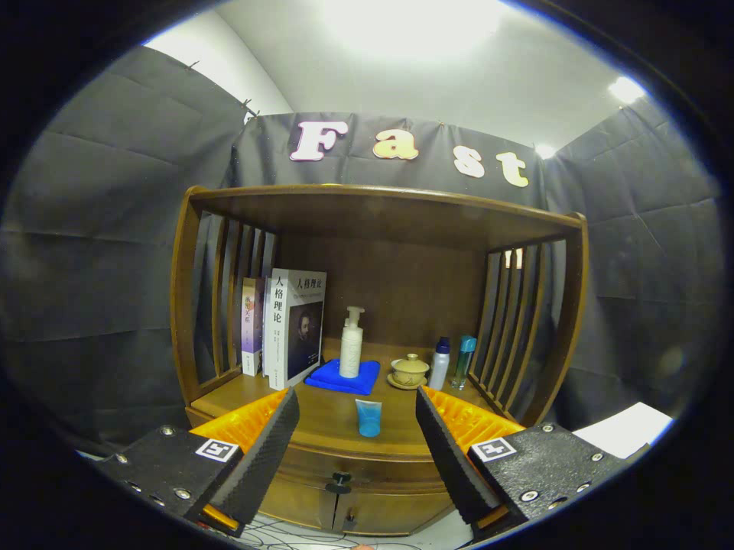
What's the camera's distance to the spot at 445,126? 106.6 centimeters.
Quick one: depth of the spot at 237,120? 94.5 centimeters.
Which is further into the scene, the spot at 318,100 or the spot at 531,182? The spot at 318,100.
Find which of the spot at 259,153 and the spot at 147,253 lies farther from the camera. The spot at 259,153.
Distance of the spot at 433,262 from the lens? 58.6 centimeters.
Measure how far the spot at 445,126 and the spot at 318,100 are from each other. 126.8 centimeters.
